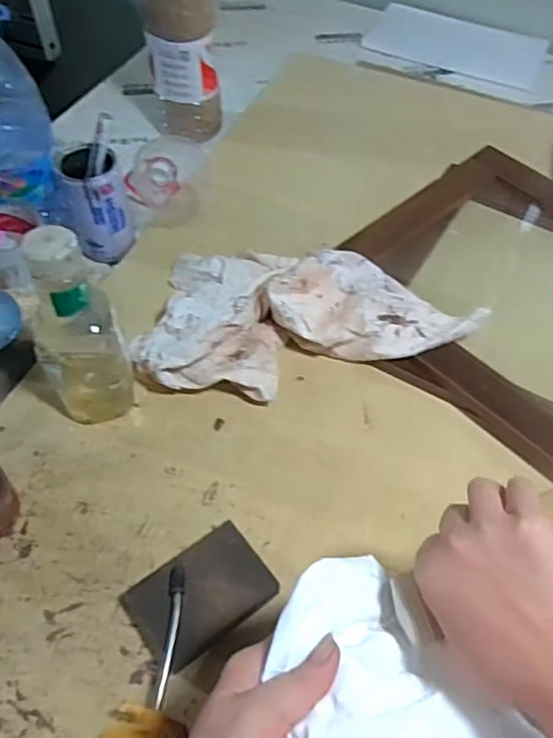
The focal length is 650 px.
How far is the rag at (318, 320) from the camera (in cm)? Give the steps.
Opposite edges: (135, 338), (478, 327)
Physical span: about 34.8 cm
Span in the image = sqrt((478 - 135)^2 + (338 - 327)^2) = 343 px
Depth = focal length * physical span / span in the image = 650 * 34.8 / 343 = 65.9 cm
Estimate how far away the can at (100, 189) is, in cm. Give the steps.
Opposite edges: (98, 114), (131, 249)
Physical span: about 15.3 cm
Span in the image = sqrt((131 - 98)^2 + (249 - 114)^2) = 139 px
Depth = focal length * physical span / span in the image = 650 * 15.3 / 139 = 71.5 cm
